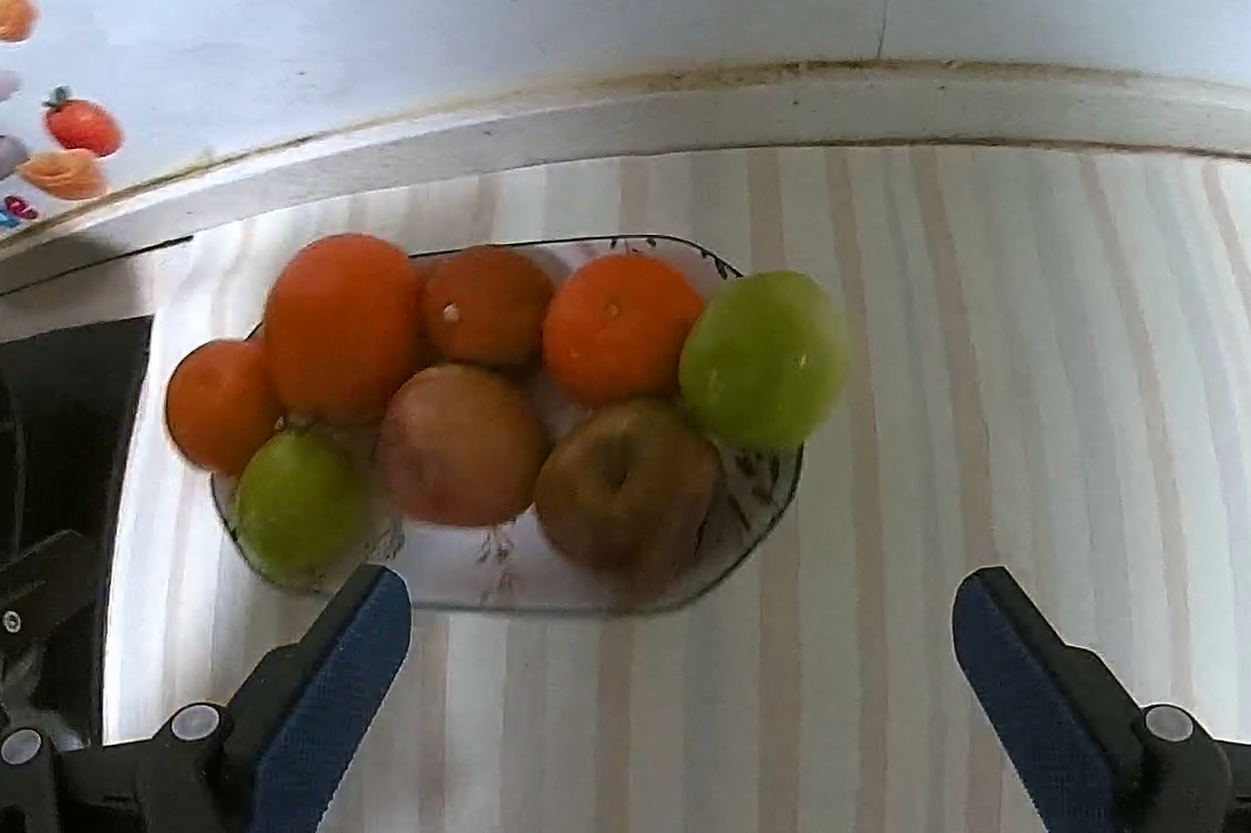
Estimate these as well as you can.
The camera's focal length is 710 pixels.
To get to the orange seen at 342,335, must the green apple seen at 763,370 move right or left in the picture?
Left
with the orange seen at 342,335 as reference, is the plate seen at 501,567 up or down in the image
Down
State whether the plate seen at 501,567 lies to the right or left of the green apple as seen in the image.
Left
Quick check: is the green apple more than 0.12 m wide?
No
The plate seen at 501,567 doesn't move. Which direction in the frame, up or down, does the green apple have to travel to reach it?
Down
